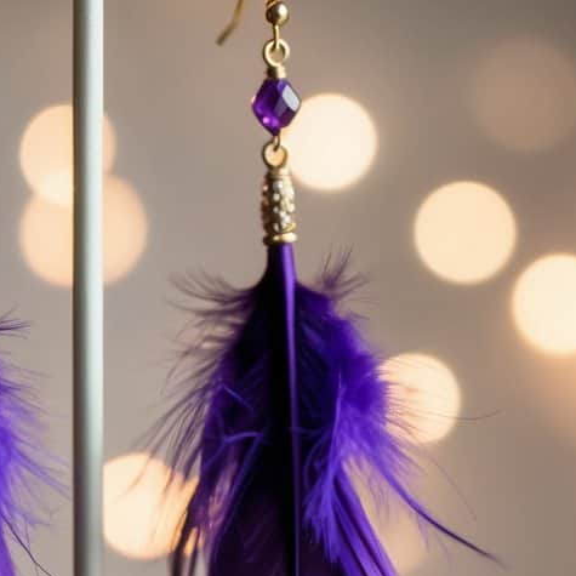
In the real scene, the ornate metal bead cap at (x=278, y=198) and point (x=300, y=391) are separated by 0.8 inches, point to point.
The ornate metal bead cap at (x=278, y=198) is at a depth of 10.7 inches.
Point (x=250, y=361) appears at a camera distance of 10.8 inches.
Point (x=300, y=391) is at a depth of 10.7 inches.
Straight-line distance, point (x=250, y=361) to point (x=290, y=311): 0.3 inches.
